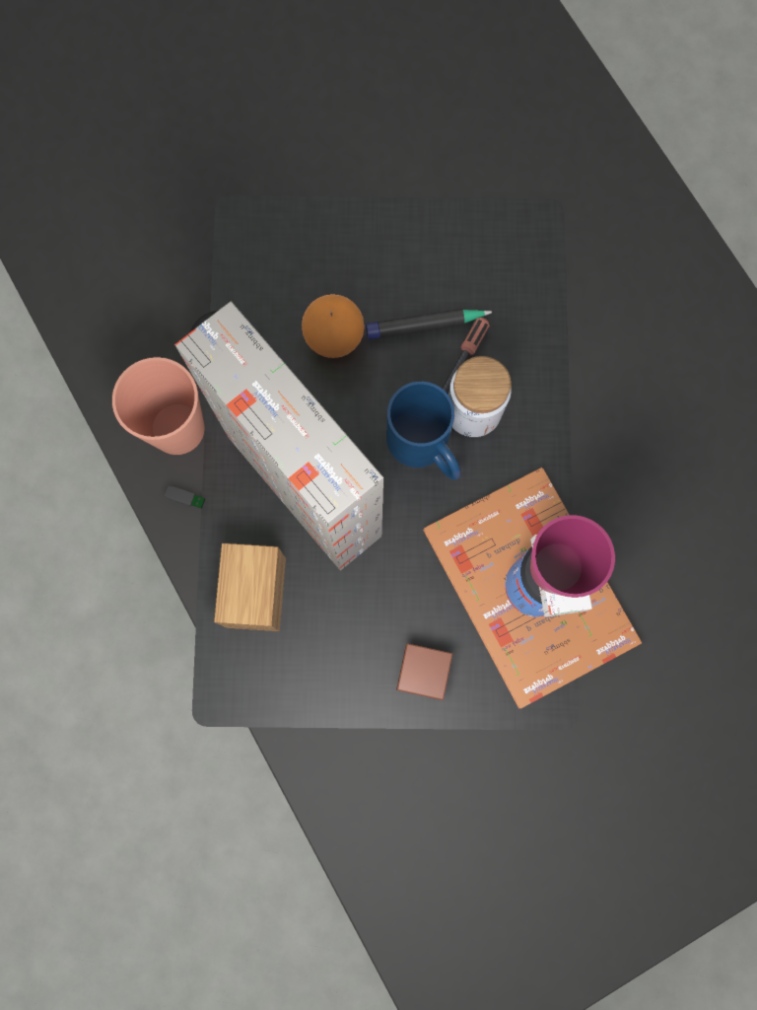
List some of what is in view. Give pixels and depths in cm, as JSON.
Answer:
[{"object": "box", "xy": [286, 435], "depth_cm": 78.1}, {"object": "cup", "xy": [160, 405], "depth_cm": 107.9}]

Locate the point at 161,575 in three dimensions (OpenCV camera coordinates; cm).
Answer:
(-44.1, 14.3, 197.4)

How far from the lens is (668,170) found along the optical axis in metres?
1.150

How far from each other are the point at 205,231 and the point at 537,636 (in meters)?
0.599

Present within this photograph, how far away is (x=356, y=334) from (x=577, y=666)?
1.400ft

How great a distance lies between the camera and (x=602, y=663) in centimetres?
102.7

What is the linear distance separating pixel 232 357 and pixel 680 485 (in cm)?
54.5

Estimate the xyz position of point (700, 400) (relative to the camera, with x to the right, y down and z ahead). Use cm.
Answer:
(36.3, -11.7, 109.6)

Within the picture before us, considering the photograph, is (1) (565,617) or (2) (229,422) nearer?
(2) (229,422)

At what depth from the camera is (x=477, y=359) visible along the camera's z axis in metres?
0.997

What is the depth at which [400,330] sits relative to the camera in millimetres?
1095

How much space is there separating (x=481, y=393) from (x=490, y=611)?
9.15 inches

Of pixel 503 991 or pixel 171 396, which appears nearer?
pixel 503 991

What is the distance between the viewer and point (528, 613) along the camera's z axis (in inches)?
39.79

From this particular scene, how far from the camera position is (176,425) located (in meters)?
1.085

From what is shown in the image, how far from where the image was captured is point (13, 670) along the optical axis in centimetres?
193.7

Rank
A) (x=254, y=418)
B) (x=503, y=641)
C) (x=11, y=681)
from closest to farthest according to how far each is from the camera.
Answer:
(x=254, y=418) < (x=503, y=641) < (x=11, y=681)

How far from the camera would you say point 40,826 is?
6.170 feet
